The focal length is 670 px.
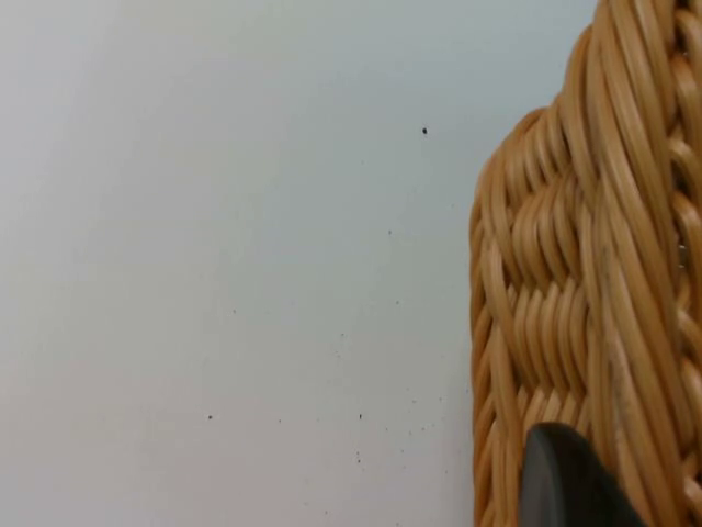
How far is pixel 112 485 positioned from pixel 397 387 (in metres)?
0.098

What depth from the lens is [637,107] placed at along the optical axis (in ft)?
0.366

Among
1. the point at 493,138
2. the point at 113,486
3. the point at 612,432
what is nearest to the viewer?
the point at 612,432

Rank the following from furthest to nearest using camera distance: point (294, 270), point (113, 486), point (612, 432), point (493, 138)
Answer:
1. point (493, 138)
2. point (294, 270)
3. point (113, 486)
4. point (612, 432)

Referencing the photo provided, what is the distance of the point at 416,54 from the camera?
0.969 ft

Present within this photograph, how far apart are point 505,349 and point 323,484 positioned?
94mm

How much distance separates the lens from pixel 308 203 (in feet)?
0.802

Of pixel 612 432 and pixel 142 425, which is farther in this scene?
pixel 142 425

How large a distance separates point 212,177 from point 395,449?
0.111 m

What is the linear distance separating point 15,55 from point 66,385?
10.1 centimetres

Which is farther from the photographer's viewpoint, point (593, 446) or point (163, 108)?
point (163, 108)

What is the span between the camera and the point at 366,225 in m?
0.255

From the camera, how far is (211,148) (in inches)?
9.06

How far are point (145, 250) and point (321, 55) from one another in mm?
111

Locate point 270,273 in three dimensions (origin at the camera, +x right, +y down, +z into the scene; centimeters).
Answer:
(-2.9, -0.1, 22.9)

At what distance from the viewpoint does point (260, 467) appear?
206 millimetres

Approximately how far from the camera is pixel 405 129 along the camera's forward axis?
0.916 feet

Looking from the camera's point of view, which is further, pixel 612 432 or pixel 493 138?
pixel 493 138

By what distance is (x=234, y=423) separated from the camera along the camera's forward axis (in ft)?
0.683

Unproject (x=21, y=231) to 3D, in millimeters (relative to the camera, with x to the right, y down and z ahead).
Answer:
(-94, -13, 192)

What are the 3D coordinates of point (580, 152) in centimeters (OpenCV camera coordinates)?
(4.0, -2.2, 12.1)

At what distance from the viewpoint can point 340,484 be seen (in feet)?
0.709

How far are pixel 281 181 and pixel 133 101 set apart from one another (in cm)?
5.5
